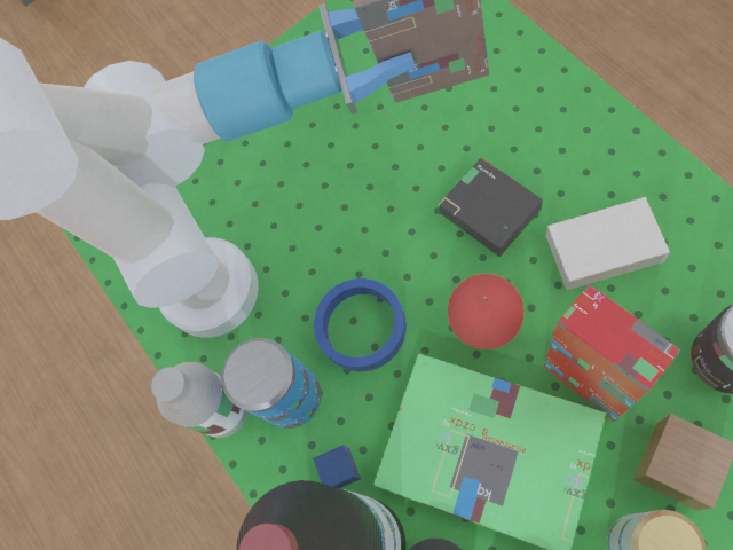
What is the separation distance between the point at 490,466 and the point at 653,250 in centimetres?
27.0

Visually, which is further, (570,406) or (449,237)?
(449,237)

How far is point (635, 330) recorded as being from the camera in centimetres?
54.8

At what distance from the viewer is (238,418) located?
0.727 metres

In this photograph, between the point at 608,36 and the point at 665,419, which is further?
the point at 608,36

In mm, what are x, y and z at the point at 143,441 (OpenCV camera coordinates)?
(-476, 356, 1531)

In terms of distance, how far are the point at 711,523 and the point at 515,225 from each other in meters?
0.337

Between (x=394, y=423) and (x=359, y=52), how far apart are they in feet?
1.519

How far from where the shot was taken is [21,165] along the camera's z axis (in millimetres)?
447

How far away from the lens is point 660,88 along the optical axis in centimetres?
161.4

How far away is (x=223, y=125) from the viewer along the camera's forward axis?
2.045 feet

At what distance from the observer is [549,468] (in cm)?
65.9

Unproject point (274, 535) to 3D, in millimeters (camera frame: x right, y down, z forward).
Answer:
(-52, 146, 400)

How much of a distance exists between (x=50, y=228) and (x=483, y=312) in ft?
4.608

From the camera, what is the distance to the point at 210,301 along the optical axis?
0.751 m

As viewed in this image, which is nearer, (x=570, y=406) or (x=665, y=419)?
(x=665, y=419)

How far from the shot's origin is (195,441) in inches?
59.55
